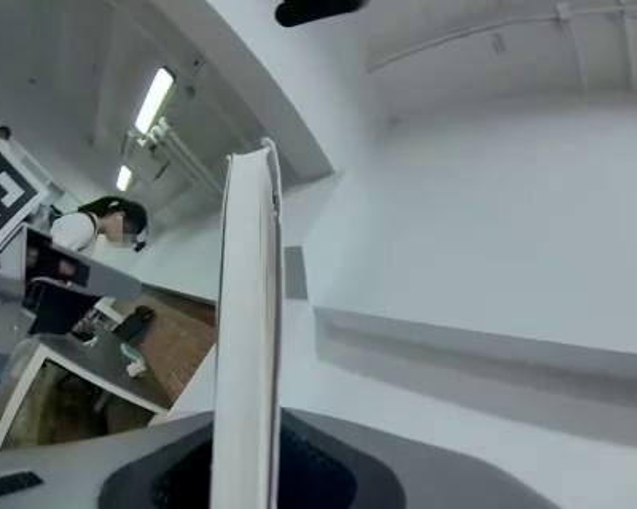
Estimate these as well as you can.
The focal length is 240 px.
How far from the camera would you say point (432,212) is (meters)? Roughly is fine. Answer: 0.90
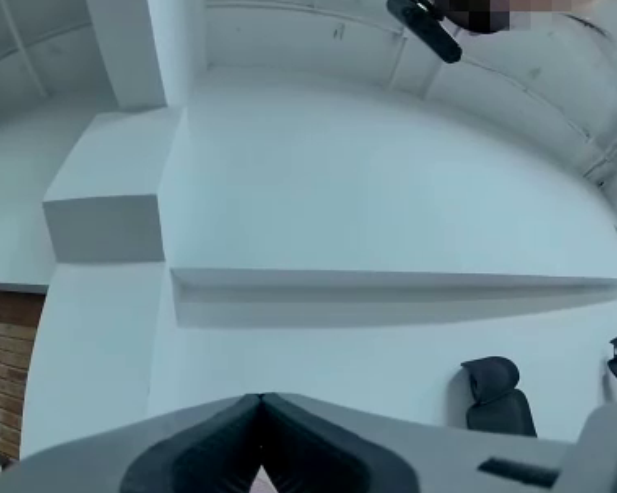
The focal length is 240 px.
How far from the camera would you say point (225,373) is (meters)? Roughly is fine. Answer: 0.69
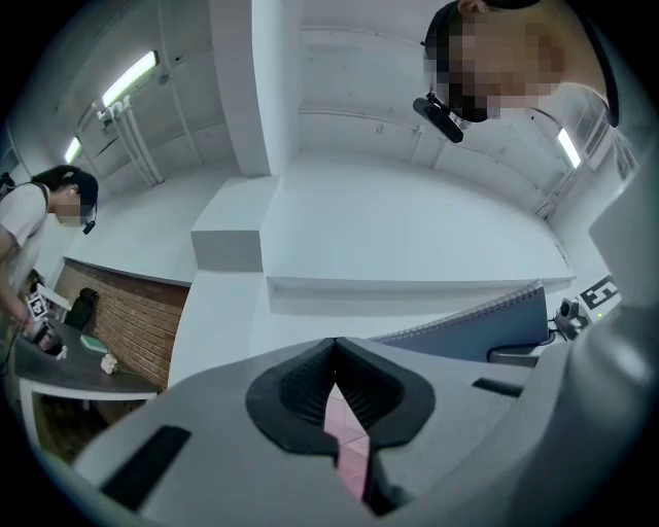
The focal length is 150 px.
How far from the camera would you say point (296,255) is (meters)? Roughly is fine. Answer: 0.82
